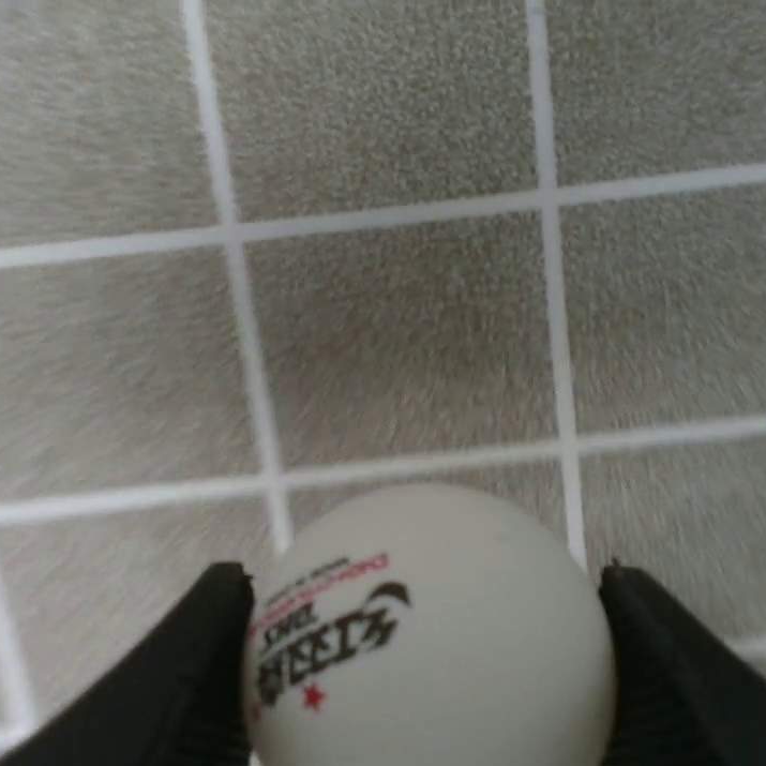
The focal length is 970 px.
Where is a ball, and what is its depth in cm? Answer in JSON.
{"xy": [429, 644], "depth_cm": 8.9}
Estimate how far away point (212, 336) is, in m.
0.15
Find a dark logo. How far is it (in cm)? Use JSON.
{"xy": [325, 644], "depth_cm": 9.0}
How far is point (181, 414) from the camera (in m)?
0.15
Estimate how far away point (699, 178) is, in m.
0.15
